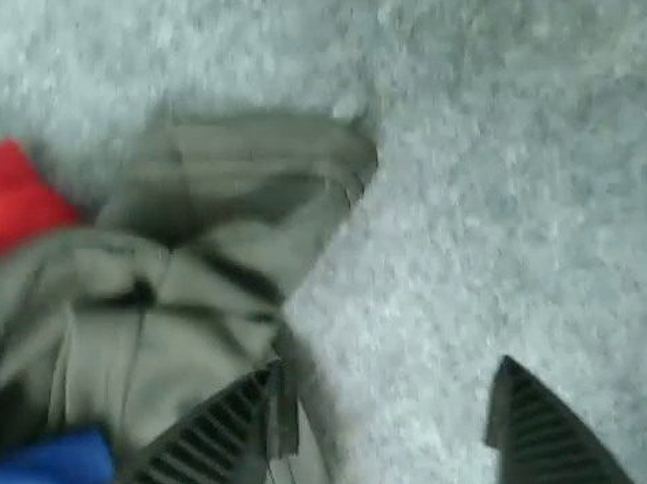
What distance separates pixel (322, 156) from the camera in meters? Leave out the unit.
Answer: 0.191
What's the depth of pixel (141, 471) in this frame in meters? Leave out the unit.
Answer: 0.094
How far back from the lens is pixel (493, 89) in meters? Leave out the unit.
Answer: 0.186
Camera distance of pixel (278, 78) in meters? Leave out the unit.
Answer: 0.190
